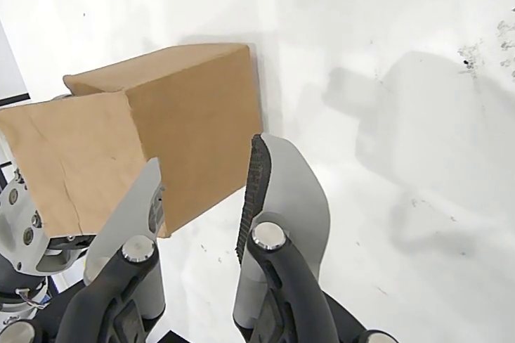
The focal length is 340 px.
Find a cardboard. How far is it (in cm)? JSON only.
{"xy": [184, 105], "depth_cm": 16.0}
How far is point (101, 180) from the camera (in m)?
0.17
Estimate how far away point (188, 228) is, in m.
0.33
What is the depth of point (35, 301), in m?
0.27
